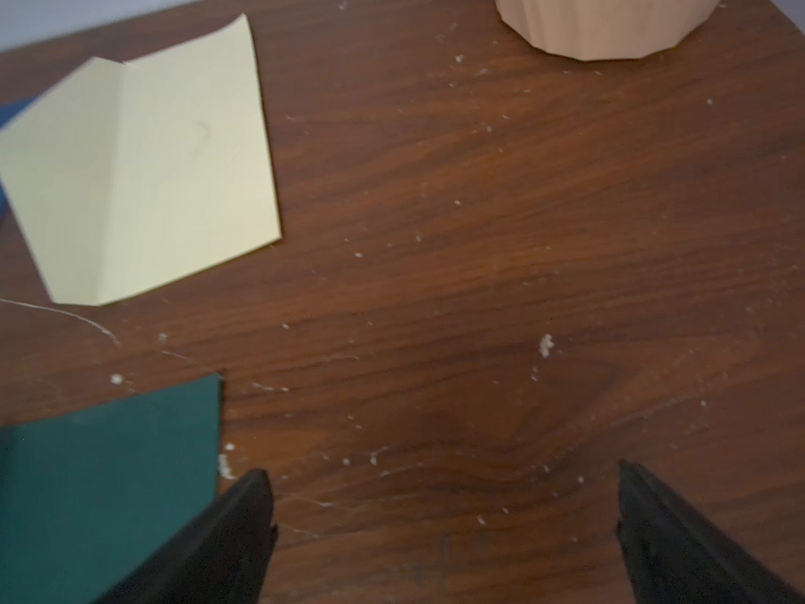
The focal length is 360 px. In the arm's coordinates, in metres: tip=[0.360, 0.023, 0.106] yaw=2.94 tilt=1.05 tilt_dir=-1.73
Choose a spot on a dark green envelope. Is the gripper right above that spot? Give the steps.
Dark green envelope: at (52, 501)
Going straight down, the gripper lands at: (447, 508)
Offset right in the image ≈ -0.200 m
Offset up in the image ≈ 0.001 m
Image right, in the arm's axes = (cos(yaw), sin(yaw)) = (cos(2.94), sin(2.94)) = (-0.980, 0.200)
Image up, in the arm's axes = (-sin(yaw), cos(yaw)) = (-0.200, -0.980)
Move = offset right × image right + offset up × image up = -0.200 × (-0.980, 0.200) + 0.001 × (-0.200, -0.980) = (0.196, -0.041) m
New position = tip + move = (0.360, 0.023) + (0.196, -0.041) = (0.556, -0.018) m
Length of the move = √(0.196² + (-0.041)²) = 0.200 m
Lined up (within 0.02 m)? 0.200 ≥ 0.02, so no
